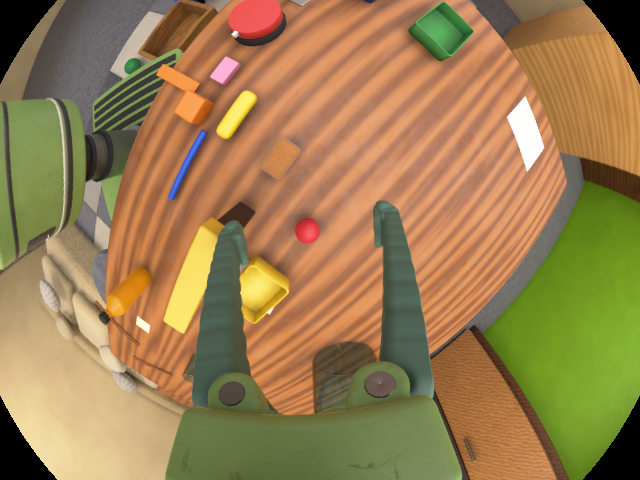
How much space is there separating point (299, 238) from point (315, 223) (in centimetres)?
4.1

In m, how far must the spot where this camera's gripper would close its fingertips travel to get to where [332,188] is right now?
0.194

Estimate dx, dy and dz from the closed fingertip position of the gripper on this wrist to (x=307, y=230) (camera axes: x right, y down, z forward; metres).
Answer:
(-0.010, -0.003, 0.153)

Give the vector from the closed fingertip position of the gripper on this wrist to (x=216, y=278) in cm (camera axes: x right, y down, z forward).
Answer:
(-5.3, 3.9, -10.9)

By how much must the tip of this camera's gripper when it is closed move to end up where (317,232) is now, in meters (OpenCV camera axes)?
(0.008, 0.001, 0.162)

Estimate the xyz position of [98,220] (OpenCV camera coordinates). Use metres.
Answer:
(-1.827, -0.161, 1.084)

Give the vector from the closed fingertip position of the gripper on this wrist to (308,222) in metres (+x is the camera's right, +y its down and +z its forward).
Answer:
(-0.009, -0.018, 0.159)

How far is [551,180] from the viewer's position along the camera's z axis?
1.331 ft

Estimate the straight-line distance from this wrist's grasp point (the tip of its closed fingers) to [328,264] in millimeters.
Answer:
248

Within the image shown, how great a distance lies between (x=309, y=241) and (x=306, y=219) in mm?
42

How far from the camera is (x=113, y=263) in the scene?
437 millimetres

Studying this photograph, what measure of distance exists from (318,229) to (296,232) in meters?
0.042

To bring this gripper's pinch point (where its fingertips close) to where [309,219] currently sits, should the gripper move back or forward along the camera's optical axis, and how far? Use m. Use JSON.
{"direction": "forward", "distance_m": 0.167}

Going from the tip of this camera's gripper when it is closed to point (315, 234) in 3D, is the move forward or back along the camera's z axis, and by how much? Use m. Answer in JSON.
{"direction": "forward", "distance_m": 0.159}

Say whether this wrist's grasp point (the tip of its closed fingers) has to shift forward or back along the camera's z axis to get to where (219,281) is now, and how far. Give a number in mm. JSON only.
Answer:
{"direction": "back", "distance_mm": 111}

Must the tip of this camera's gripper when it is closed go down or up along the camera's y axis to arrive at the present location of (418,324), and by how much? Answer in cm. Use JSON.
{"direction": "down", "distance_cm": 4.7}

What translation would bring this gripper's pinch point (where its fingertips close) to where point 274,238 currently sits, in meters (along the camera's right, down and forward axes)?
(-0.082, 0.011, 0.205)

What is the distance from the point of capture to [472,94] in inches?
12.69

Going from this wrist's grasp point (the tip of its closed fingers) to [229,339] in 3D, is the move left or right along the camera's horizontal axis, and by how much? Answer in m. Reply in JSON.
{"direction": "left", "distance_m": 0.026}

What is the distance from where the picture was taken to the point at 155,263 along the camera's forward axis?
1.460 feet
